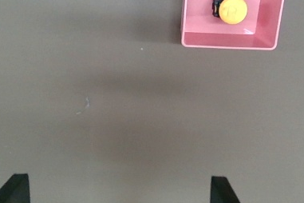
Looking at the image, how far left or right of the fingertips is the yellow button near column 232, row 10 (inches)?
5.4in right.

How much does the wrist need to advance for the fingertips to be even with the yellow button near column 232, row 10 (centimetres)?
Approximately 28.0cm.

